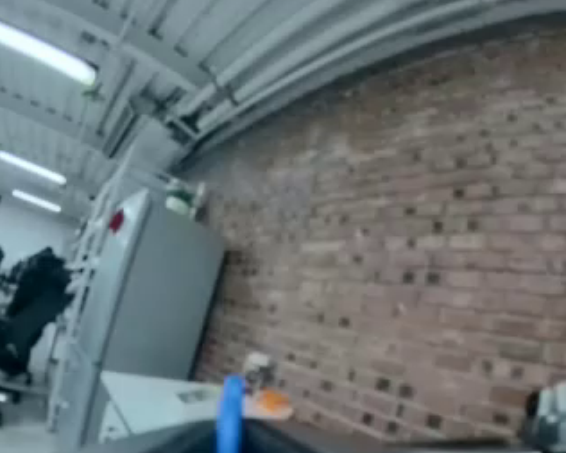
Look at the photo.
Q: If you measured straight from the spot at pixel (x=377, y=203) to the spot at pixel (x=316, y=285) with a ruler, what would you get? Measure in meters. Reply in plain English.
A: The spot at pixel (x=377, y=203) and the spot at pixel (x=316, y=285) are 0.40 meters apart.
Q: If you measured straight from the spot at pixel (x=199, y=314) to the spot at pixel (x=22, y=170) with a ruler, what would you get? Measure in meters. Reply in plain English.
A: The spot at pixel (x=199, y=314) and the spot at pixel (x=22, y=170) are 4.52 meters apart.
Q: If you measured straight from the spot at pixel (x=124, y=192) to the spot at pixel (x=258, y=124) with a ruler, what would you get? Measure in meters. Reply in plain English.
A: The spot at pixel (x=124, y=192) and the spot at pixel (x=258, y=124) are 1.06 meters apart.
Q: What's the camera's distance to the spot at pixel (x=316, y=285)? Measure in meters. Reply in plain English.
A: In this image, the depth of the spot at pixel (x=316, y=285) is roughly 1.06 meters.
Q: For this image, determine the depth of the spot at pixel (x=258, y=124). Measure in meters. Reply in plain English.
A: Seen from the camera, the spot at pixel (x=258, y=124) lies at a depth of 1.99 meters.
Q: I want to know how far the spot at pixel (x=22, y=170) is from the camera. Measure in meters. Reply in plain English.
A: The z-distance from the camera to the spot at pixel (x=22, y=170) is 3.26 meters.
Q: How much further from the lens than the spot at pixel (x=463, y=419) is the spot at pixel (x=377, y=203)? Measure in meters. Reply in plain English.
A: Along the optical axis, the spot at pixel (x=377, y=203) lies beyond the spot at pixel (x=463, y=419) by 0.51 meters.
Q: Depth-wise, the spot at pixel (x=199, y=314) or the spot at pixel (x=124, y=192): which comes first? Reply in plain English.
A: In the comparison between the spot at pixel (x=199, y=314) and the spot at pixel (x=124, y=192), the closer to the camera is the spot at pixel (x=199, y=314).
